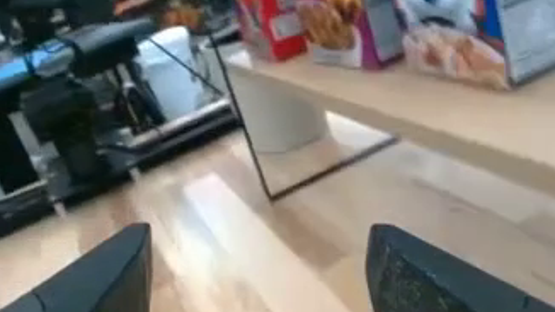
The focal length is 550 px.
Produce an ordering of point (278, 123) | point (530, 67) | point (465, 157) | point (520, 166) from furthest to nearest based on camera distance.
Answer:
point (278, 123)
point (530, 67)
point (465, 157)
point (520, 166)

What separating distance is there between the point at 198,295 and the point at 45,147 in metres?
0.410

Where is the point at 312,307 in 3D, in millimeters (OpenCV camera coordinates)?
(22, 100, 370)

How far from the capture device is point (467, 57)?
25.4cm

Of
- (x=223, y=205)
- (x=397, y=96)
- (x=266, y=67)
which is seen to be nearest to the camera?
(x=397, y=96)

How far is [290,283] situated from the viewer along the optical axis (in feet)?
1.309

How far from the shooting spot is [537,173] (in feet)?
0.600

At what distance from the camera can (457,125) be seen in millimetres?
221

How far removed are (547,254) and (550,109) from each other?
17.8 centimetres

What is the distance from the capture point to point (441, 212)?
427mm

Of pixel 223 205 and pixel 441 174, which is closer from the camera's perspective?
pixel 441 174

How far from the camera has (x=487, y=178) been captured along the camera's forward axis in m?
0.454

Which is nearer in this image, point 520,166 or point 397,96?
point 520,166

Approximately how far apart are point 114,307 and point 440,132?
173 mm

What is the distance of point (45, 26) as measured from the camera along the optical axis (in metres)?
0.614

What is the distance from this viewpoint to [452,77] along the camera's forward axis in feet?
0.877

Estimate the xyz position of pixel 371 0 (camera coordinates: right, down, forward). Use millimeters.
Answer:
(50, -83, 304)

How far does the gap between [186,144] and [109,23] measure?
189mm

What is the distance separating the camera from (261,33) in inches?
15.97

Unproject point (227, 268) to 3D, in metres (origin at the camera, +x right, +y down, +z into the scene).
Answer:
(-0.041, 0.090, 0.439)

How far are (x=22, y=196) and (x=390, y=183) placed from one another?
479 mm

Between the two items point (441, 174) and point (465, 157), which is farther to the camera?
point (441, 174)

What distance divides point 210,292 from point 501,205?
0.724ft
